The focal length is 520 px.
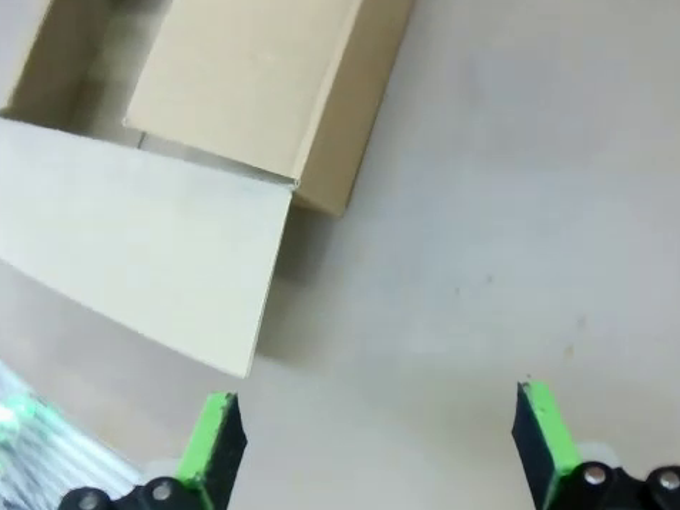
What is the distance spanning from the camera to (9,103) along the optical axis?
0.41 metres

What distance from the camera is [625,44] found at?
0.33m

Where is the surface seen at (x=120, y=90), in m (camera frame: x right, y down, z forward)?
(-0.223, -0.167, 0.479)

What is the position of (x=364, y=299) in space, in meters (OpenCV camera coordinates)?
(0.019, 0.035, 0.401)

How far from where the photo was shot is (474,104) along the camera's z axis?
372 mm

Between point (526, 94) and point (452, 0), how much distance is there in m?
0.10

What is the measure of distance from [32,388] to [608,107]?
0.66 metres

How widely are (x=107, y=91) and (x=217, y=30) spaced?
0.24m

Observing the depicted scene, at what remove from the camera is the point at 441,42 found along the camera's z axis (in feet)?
1.27

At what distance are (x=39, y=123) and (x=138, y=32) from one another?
0.452 feet

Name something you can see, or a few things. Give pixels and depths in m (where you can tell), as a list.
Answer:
- box [263,36]
- table [569,173]: 0.341 m

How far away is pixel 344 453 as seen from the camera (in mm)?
406

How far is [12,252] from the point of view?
0.41 meters

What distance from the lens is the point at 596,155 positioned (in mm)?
334

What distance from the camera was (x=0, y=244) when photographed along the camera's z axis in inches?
16.18
